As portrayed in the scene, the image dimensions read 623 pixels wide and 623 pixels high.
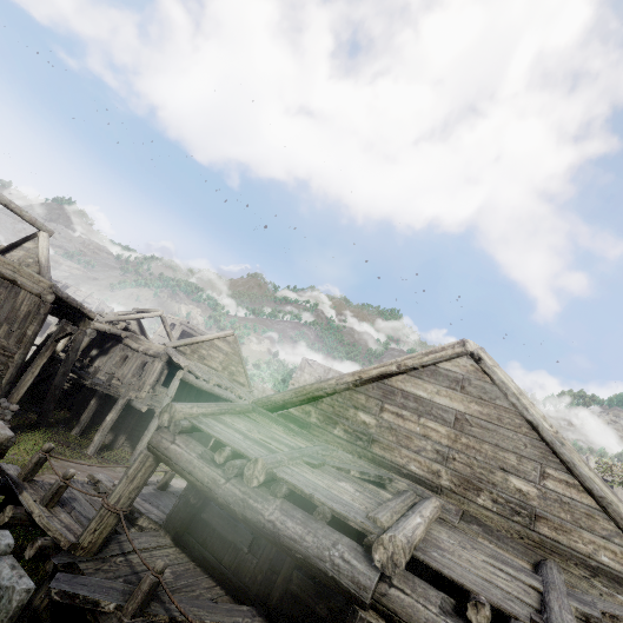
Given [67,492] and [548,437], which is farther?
[67,492]

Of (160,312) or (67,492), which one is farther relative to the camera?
(160,312)

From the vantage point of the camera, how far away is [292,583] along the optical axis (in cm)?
677

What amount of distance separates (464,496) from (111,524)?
6.14 meters

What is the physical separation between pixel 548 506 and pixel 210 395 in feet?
72.2

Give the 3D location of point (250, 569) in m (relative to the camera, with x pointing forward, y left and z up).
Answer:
(7.25, 1.15, -4.92)

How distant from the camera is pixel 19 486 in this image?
288 inches

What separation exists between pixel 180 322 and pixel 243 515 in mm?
43500

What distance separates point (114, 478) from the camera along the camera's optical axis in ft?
50.9

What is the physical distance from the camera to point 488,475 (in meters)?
6.68

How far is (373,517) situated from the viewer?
5211 mm

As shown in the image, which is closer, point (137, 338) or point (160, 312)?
point (137, 338)

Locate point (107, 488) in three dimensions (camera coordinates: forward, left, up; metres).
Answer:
(9.20, 4.89, -4.28)

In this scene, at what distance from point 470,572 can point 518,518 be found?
2.01 metres

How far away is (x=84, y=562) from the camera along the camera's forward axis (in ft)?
20.4

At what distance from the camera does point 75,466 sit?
14.7m

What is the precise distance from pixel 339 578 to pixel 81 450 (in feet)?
54.7

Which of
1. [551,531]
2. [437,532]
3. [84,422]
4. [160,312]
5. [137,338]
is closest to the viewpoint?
[437,532]

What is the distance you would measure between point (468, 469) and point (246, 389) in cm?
2326

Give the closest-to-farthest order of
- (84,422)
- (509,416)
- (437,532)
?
(437,532)
(509,416)
(84,422)

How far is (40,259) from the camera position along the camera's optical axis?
59.2ft

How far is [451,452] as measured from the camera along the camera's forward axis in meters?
7.08

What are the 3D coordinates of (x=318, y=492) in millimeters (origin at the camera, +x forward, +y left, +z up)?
(5617, -113, -2699)
